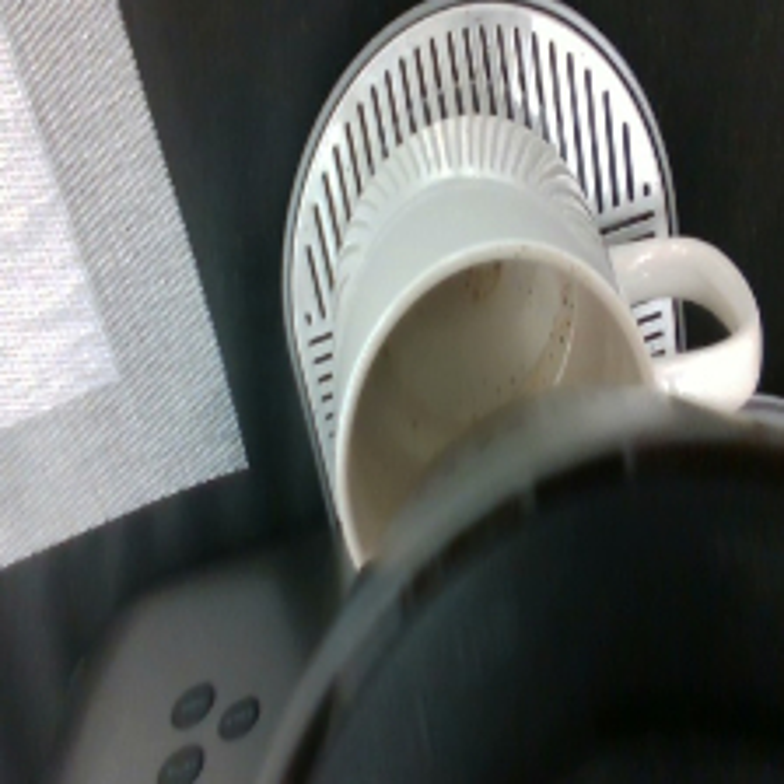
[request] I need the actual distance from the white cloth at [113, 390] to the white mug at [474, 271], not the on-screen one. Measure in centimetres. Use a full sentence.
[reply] Measured point to point, the white cloth at [113, 390] and the white mug at [474, 271] are 15.5cm apart.
